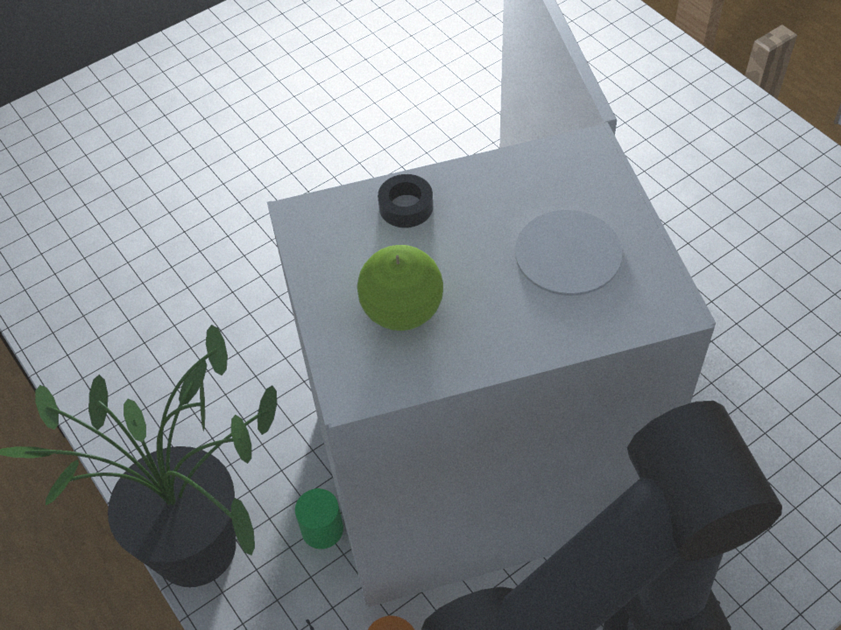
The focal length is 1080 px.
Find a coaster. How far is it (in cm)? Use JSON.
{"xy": [568, 252], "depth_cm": 102.9}
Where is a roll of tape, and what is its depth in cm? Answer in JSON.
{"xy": [406, 188], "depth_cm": 107.7}
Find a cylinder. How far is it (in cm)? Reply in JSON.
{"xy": [319, 518], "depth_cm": 128.9}
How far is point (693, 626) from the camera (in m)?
1.094
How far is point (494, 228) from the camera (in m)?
1.055
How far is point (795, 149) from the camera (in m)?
1.682
